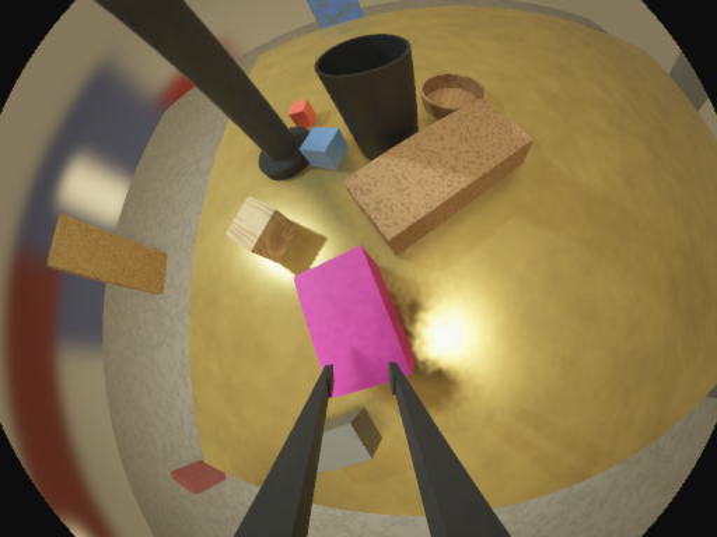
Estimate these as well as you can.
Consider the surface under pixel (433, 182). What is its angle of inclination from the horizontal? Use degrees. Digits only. 0
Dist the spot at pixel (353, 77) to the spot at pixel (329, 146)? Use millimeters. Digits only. 113
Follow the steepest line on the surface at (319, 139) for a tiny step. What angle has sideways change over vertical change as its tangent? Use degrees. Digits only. 90
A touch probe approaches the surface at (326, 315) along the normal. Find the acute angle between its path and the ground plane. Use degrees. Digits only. 90
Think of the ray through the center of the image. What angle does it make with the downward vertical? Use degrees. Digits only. 21
